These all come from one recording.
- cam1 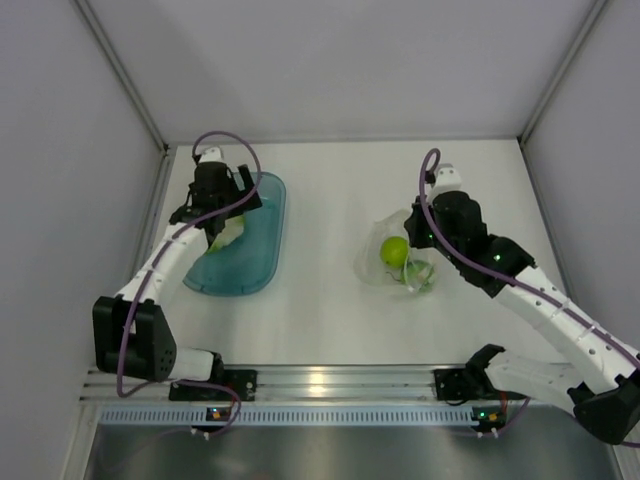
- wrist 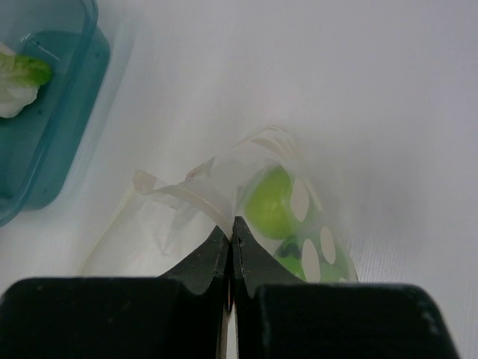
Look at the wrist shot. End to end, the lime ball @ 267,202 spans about 3 inches.
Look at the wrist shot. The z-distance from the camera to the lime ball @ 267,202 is 14 inches.
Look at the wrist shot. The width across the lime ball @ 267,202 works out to 2 inches.
